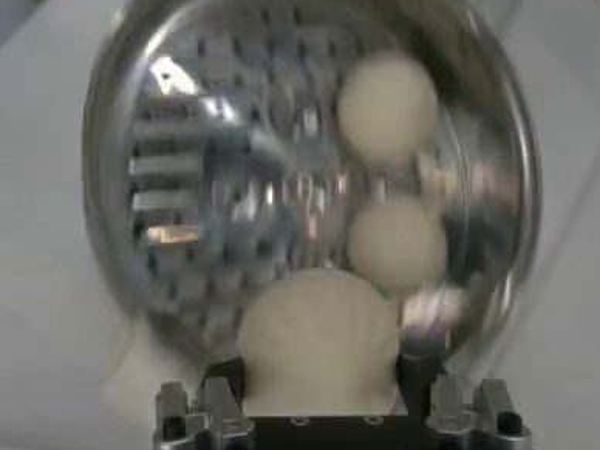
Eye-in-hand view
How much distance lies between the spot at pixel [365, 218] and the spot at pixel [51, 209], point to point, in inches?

Roughly 11 in.

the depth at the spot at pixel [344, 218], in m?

Roughly 0.37 m.

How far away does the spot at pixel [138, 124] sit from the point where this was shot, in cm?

Roughly 33 cm.

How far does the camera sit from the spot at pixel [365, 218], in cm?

Roughly 36 cm.

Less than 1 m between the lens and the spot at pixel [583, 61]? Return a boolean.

True

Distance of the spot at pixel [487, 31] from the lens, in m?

Roughly 0.36 m.

